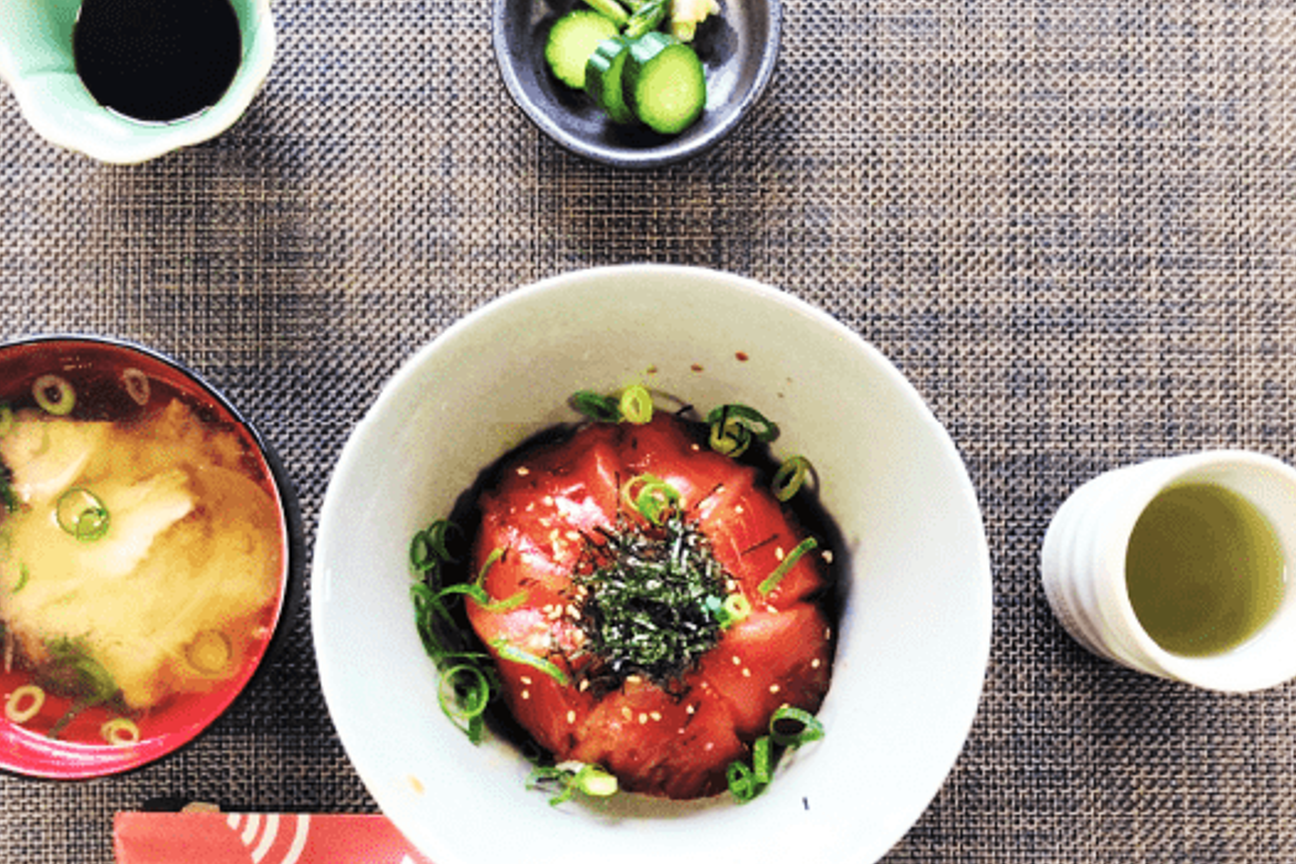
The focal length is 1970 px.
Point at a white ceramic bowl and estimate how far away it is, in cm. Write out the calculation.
Pixel: (880, 620)
Endpoints: (406, 369), (904, 828)
Apparent size = √((904 − 406)² + (828 − 369)²) = 677 px
Actual size ≈ 16.7 cm
Depth = focal length × actual size / apparent size = 1970 × 16.7 / 677 = 48.6 cm
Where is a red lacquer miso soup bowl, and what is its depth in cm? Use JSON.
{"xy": [67, 554], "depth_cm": 54.8}
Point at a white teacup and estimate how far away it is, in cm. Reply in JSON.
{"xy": [1107, 573], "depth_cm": 52.5}
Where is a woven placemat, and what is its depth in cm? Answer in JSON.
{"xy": [894, 174], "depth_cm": 57.9}
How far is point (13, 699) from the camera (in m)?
0.543
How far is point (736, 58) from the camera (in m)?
0.573
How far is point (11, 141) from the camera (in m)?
0.578
